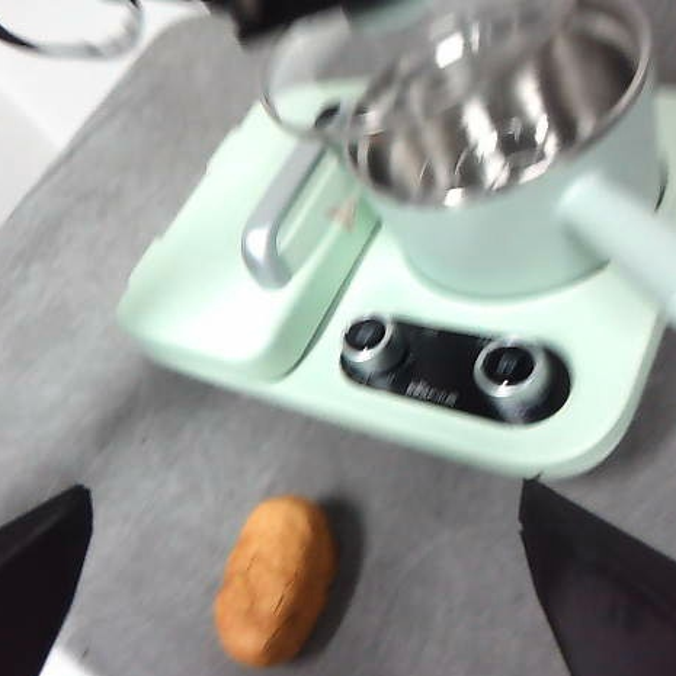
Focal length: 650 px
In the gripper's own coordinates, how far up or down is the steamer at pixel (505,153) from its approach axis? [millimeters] 41 millimeters up.
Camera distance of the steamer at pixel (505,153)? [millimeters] Approximately 350 millimeters.
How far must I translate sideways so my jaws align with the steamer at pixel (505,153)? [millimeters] 106 millimeters to the right.
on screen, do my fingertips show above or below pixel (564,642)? Above.
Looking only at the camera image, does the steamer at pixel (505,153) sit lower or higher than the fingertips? Higher.
